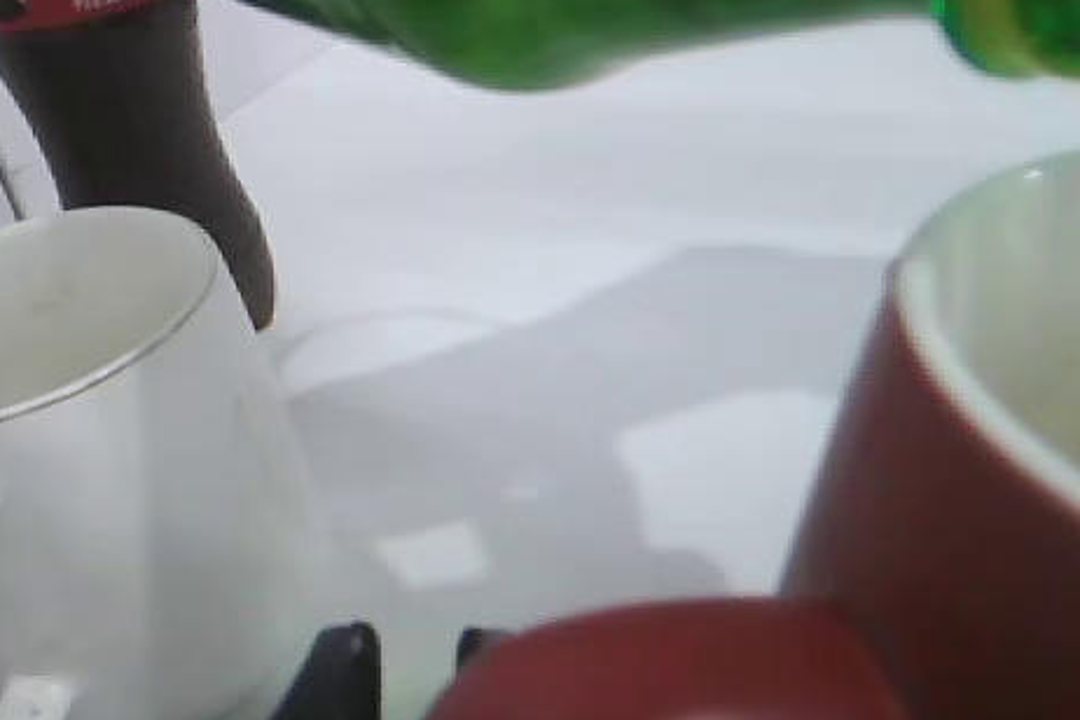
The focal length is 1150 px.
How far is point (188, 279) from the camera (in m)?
0.233
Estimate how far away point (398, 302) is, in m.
0.365
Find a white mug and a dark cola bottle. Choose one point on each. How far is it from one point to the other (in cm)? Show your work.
White mug: at (73, 478), depth ≈ 19.8 cm
Dark cola bottle: at (111, 57), depth ≈ 28.7 cm
Difference across the image ≈ 10.0 cm
Depth difference = 28.7 − 19.8 = 8.9 cm
Straight-line distance = √(difference across the image² + depth difference²) = √(10.0² + 8.9²) = 13.4 cm
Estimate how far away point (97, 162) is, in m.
0.304
